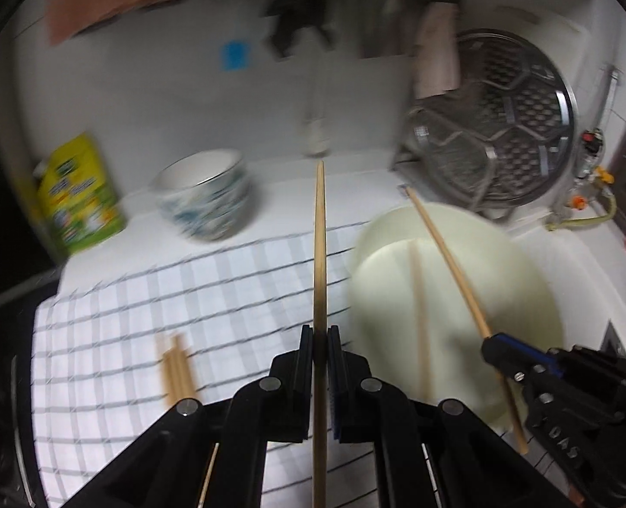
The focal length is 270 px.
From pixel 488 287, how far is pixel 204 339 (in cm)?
37.0

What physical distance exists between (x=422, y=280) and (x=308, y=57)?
360 mm

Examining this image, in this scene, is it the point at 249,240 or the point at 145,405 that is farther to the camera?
the point at 249,240

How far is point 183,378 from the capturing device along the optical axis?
22.2 centimetres

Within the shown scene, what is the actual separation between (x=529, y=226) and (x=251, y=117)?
2.025ft

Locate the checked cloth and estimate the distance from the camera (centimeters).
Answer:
[117,336], 23.8 centimeters

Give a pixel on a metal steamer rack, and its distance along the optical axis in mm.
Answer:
(505, 142), 295 mm

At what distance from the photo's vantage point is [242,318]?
11.00 inches

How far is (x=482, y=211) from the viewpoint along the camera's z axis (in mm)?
378

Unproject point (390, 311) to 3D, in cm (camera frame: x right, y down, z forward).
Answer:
(8.4, 6.2, 27.6)

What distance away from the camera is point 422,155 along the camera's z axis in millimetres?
451

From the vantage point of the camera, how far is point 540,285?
0.845ft

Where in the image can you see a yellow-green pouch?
(78, 202)

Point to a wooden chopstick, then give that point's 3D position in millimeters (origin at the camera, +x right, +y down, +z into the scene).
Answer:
[320,253], at (4, 0, 151)

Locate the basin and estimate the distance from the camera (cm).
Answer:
(514,287), 30.2 cm

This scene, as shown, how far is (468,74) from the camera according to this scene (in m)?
0.307

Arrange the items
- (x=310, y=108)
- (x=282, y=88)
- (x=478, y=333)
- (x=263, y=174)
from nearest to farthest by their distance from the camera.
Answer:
1. (x=478, y=333)
2. (x=282, y=88)
3. (x=310, y=108)
4. (x=263, y=174)

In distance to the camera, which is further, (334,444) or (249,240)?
(249,240)

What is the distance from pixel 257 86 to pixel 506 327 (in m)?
0.482

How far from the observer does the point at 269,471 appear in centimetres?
17.4

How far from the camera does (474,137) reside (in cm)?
32.6

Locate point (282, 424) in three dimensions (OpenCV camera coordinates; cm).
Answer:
(-0.9, 4.9, 6.5)
